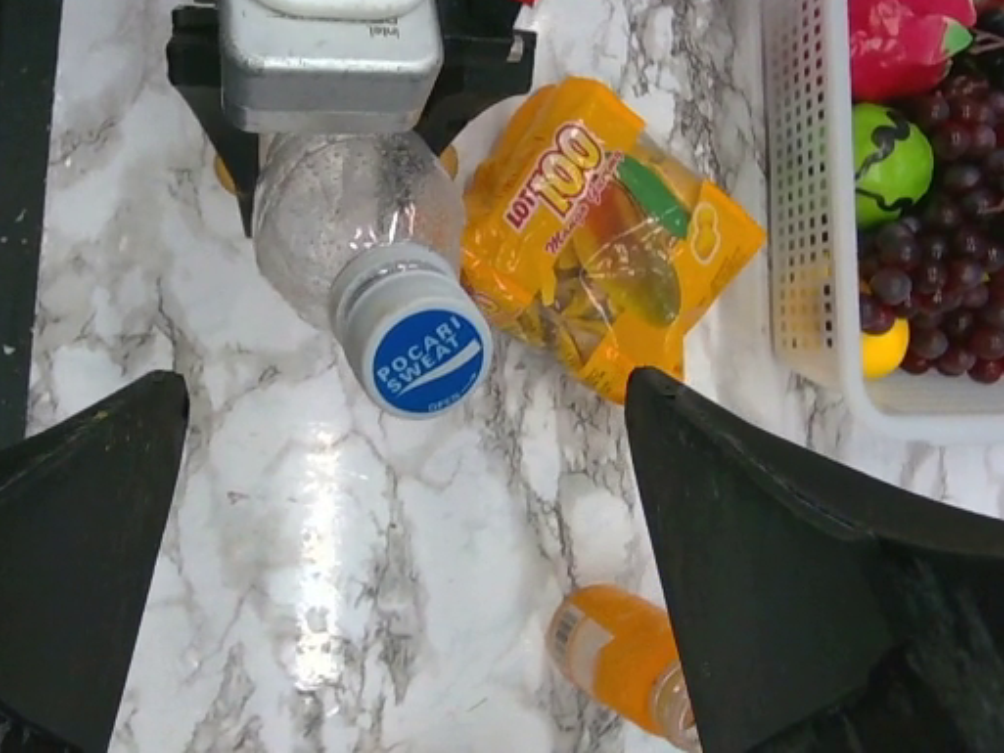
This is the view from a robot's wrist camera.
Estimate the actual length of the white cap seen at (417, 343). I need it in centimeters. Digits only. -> 4.0
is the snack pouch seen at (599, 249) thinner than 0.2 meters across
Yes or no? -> Yes
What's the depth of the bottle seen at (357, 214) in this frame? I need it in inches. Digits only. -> 7.9
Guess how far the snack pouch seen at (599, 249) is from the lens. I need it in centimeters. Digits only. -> 41.9
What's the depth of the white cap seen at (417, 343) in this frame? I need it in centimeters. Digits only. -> 16.0
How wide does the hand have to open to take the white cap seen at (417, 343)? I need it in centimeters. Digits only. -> 2.9
